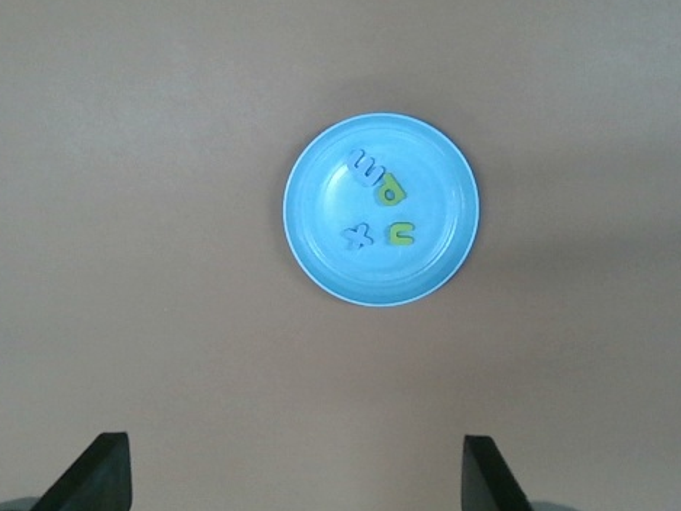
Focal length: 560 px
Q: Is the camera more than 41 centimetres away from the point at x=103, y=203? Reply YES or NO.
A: YES
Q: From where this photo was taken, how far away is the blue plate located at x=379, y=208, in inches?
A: 23.5 inches
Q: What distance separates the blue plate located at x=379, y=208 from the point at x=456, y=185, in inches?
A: 3.3 inches
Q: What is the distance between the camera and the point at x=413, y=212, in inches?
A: 23.5 inches
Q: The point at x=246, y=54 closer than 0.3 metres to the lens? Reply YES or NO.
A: NO
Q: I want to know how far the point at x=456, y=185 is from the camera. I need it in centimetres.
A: 58.0 centimetres
